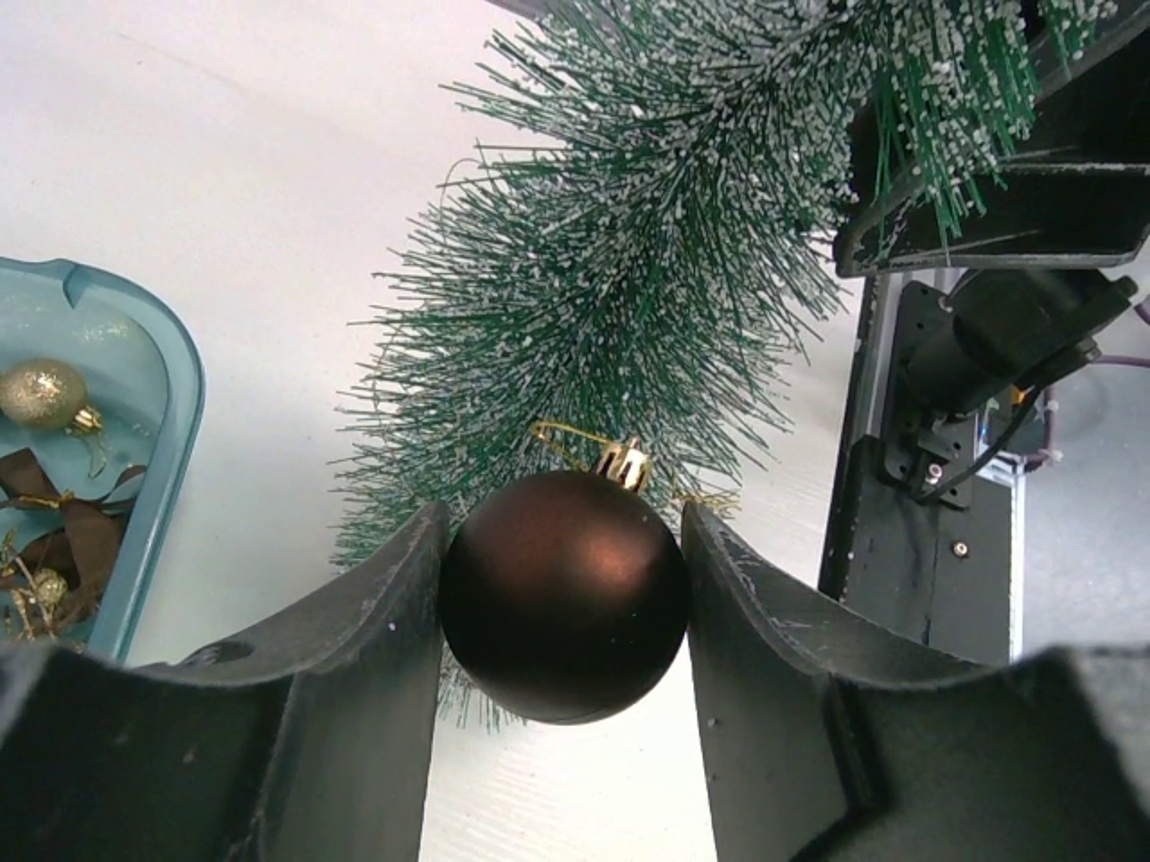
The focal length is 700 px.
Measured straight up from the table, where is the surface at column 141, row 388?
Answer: The surface at column 141, row 388 is 0.032 metres above the table.
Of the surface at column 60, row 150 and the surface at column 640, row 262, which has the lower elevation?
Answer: The one that's lower is the surface at column 60, row 150.
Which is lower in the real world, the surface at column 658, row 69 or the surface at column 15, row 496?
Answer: Of the surface at column 658, row 69 and the surface at column 15, row 496, the surface at column 15, row 496 is lower.
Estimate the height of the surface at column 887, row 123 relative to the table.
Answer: The surface at column 887, row 123 is 0.319 metres above the table.
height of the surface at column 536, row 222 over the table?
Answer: The surface at column 536, row 222 is 0.277 metres above the table.
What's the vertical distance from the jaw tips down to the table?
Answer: The fingertips are 0.257 metres off the table.
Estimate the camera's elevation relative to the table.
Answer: The lens's height over the table is 0.395 metres.
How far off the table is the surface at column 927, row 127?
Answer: The surface at column 927, row 127 is 0.325 metres above the table.
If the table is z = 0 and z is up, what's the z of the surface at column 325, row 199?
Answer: The surface at column 325, row 199 is 0.000 metres above the table.
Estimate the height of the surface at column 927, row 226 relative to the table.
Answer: The surface at column 927, row 226 is 0.295 metres above the table.
